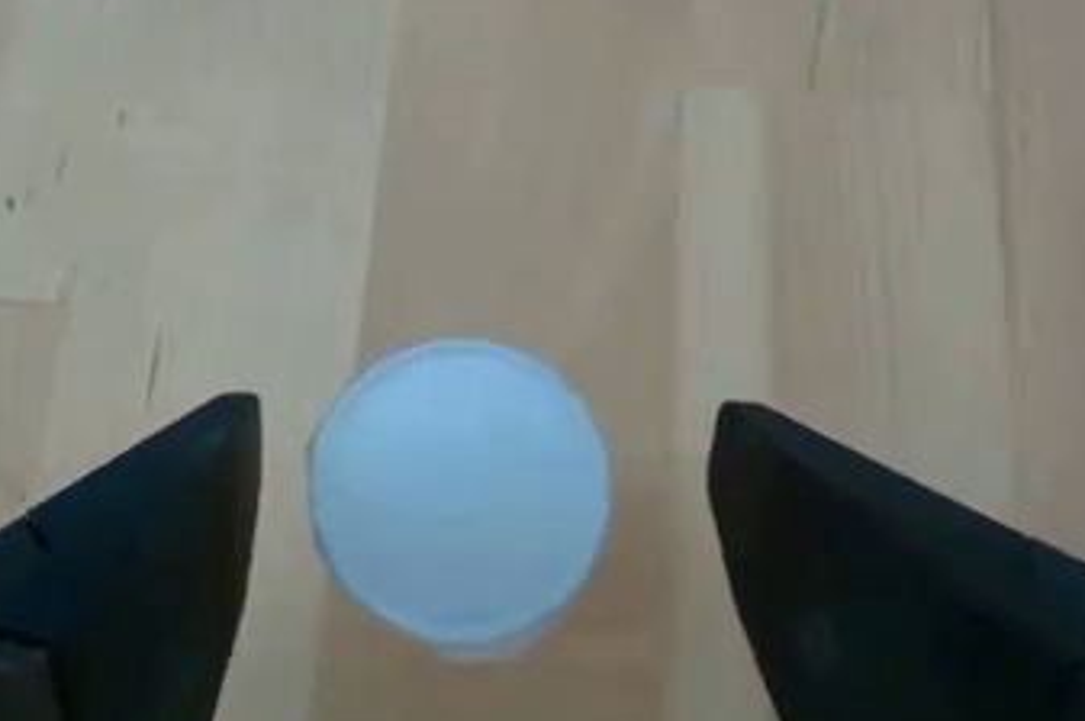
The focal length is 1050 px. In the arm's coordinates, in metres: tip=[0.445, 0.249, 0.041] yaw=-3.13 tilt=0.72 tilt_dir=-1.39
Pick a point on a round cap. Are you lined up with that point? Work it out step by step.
Round cap: pixel (458, 494)
Going straight down, the gripper lands at: (491, 449)
Gap right in the image ≈ -0.001 m
Gap up in the image ≈ -0.008 m
Image right, in the arm's axes = (cos(yaw), sin(yaw)) = (cos(-3.13), sin(-3.13)) = (-1.000, -0.012)
Image up, in the arm's axes = (-sin(yaw), cos(yaw)) = (0.012, -1.000)
Move = gap right * image right + gap up * image up = -0.001 * (-1.000, -0.012) + (-0.008) * (0.012, -1.000) = (0.001, 0.008) m
Goal = tip + move = (0.445, 0.249) + (0.001, 0.008) = (0.446, 0.257) m
Length of the move = sqrt(0.001^2 + 0.008^2) = 0.008 m
Lined up (within 0.02 m)? 0.008 < 0.02, so yes
